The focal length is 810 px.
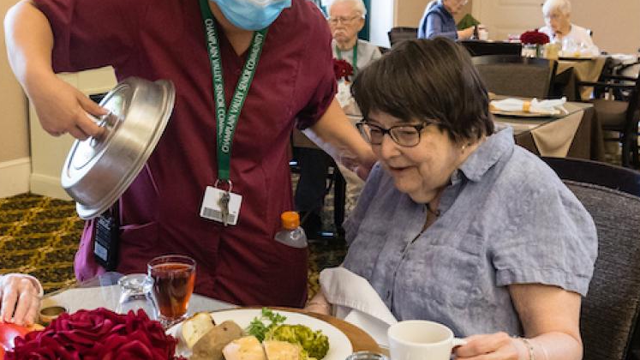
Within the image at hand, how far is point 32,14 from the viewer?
1.56 meters

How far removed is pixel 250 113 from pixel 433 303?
0.52m

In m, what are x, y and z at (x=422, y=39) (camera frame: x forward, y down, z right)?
(1.50, -0.26, 0.19)

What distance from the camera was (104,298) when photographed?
1.44 metres

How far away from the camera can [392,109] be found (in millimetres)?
1482

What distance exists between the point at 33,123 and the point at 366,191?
12.8 feet

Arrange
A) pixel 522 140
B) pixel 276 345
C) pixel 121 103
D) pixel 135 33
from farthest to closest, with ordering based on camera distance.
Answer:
pixel 522 140 > pixel 135 33 > pixel 121 103 > pixel 276 345

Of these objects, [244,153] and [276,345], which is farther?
[244,153]

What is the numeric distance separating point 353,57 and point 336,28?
243 mm

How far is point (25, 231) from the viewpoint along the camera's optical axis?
4300 mm

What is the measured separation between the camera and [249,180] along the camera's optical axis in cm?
164

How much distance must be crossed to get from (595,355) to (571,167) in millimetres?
418

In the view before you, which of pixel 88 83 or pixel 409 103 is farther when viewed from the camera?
pixel 88 83

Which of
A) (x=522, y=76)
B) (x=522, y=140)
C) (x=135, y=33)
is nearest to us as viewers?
(x=135, y=33)

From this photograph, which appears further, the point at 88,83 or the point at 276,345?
the point at 88,83

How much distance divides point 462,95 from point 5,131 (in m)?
4.18

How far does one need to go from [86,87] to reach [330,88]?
338 cm

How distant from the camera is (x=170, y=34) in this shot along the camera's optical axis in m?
1.62

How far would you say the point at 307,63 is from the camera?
1.75 meters

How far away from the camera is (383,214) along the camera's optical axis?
5.41ft

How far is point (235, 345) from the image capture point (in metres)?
1.15

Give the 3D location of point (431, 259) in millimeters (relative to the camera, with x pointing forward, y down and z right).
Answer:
(1495, 143, 200)

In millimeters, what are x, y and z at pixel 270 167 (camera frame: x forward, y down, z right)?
(1688, -26, -105)
